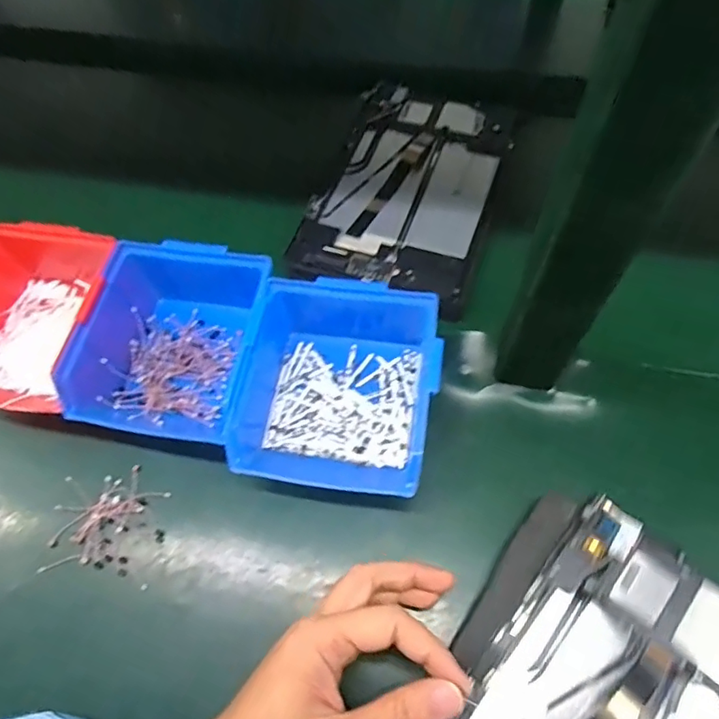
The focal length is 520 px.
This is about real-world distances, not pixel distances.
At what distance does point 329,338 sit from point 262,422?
8.6 centimetres

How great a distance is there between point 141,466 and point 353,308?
19.8cm

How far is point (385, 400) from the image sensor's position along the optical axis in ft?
1.26

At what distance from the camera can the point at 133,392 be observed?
0.40 m

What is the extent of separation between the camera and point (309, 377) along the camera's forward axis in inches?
15.64

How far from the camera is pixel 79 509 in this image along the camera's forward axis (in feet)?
1.18

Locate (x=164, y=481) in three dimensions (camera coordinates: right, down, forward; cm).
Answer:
(-14.1, 8.8, 36.7)

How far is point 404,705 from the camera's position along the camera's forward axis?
0.746 feet

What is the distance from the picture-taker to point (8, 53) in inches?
38.05

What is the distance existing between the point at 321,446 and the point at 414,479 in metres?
0.08

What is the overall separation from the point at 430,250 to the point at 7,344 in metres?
0.35

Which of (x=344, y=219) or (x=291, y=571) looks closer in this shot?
(x=291, y=571)

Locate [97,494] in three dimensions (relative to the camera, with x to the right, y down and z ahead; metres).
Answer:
(-0.188, 0.097, 0.364)

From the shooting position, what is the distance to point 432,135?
0.51 m

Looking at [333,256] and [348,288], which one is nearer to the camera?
[348,288]

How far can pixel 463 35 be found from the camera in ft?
3.10

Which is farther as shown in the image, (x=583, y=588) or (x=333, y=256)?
(x=333, y=256)

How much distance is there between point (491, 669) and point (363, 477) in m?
0.14

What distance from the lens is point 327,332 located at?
416 mm

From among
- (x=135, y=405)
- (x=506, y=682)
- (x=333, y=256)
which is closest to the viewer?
(x=506, y=682)

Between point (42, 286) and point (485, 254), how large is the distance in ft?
1.25

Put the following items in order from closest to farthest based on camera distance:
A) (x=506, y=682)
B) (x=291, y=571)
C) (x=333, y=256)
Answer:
(x=506, y=682), (x=291, y=571), (x=333, y=256)

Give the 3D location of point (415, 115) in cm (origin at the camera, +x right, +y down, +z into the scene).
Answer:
(5.4, -23.5, 52.7)
